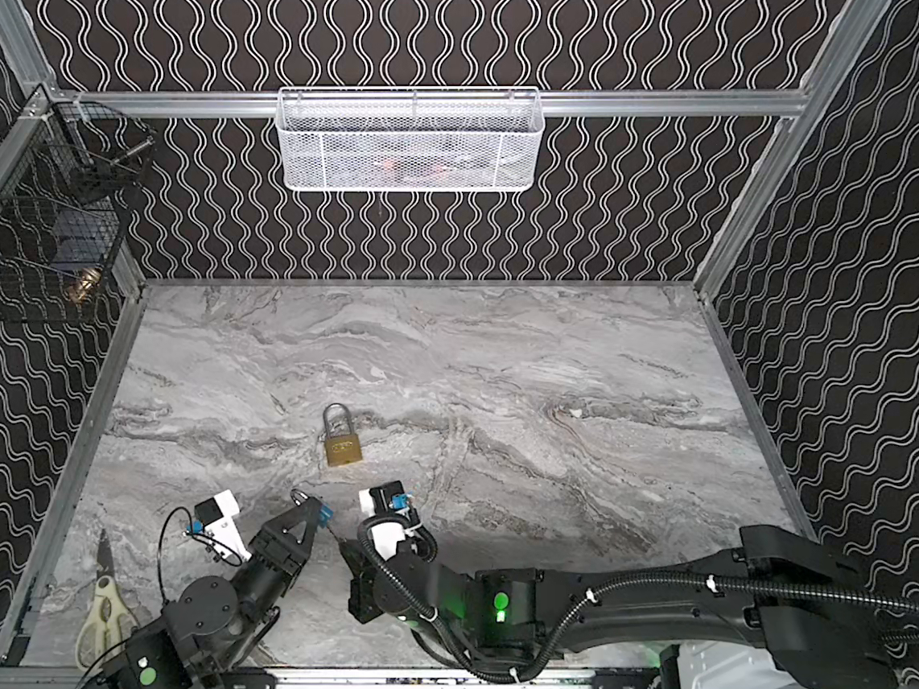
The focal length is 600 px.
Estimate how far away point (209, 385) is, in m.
1.078
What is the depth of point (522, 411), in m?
1.043
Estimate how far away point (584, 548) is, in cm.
89.3
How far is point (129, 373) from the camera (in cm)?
109.4
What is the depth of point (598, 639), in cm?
52.2
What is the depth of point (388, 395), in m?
1.067
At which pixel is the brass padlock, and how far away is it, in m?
(339, 447), 0.982 m
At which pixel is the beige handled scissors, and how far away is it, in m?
(110, 621), 0.823 m
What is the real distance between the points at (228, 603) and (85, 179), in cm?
71.2
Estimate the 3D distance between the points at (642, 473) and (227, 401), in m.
0.707
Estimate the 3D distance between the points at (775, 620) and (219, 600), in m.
0.475
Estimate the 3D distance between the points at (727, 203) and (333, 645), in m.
1.020
